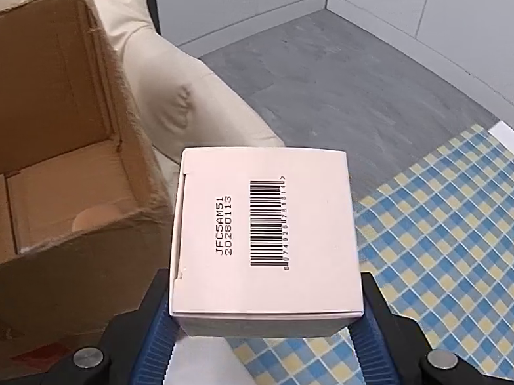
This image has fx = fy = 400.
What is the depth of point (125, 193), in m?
0.44
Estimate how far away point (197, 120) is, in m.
0.39
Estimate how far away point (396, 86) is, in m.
1.26
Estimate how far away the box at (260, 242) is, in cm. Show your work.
Actual size: about 5.0 cm
Edges: (173, 242), (356, 242)
Apparent size = 356 - 173 = 183 px
Distance = focal length * actual size / apparent size = 400 * 5.0 / 183 = 10.9 cm
